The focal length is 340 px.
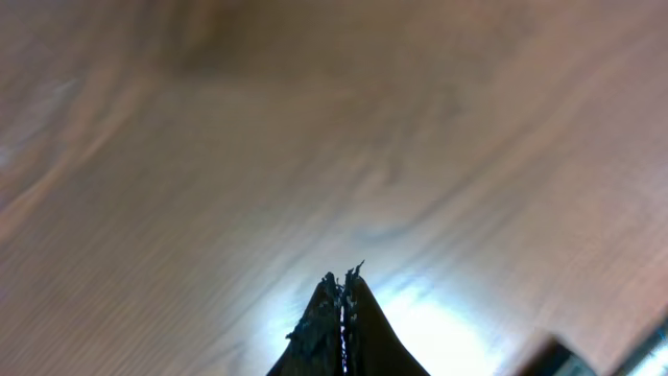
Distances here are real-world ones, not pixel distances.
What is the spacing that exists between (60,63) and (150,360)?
0.229 meters

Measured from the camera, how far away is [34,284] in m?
0.246

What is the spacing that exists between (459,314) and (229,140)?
9.33 inches

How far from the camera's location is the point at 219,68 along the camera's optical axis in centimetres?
24.8

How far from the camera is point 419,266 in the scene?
0.914ft

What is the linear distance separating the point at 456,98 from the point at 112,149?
26.4cm

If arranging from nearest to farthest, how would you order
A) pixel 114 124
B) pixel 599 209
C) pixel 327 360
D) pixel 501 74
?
pixel 327 360
pixel 114 124
pixel 501 74
pixel 599 209

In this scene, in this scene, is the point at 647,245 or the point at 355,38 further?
the point at 647,245

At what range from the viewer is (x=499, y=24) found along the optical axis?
269 millimetres

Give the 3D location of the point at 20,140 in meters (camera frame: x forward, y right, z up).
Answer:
(0.237, -0.219, 0.032)

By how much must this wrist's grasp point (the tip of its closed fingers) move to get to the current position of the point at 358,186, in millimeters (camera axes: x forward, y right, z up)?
(172, 22, 35)

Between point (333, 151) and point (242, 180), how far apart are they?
0.237 feet

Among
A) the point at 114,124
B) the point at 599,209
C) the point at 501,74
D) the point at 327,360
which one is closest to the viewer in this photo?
the point at 327,360

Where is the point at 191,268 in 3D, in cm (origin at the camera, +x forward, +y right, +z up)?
(25.8, -10.6, -6.3)

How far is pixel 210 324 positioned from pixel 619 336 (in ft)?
1.184

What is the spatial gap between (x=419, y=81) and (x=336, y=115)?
0.231ft

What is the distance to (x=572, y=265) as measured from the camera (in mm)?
294

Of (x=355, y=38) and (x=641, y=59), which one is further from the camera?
(x=641, y=59)

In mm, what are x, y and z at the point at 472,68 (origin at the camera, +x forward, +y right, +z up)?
(269, 113, 94)

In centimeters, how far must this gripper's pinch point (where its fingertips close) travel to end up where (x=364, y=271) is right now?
18.4

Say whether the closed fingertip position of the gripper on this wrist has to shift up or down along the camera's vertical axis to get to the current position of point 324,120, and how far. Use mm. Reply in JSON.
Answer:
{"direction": "up", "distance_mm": 85}

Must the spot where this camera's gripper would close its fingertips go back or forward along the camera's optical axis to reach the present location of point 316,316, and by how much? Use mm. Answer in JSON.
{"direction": "back", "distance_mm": 19}

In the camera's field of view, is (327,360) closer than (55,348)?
Yes

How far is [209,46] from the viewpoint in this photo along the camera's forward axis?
24.6 centimetres

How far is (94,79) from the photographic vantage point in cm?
23.9

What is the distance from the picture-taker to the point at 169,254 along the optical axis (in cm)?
25.5

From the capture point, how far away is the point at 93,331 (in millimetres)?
254
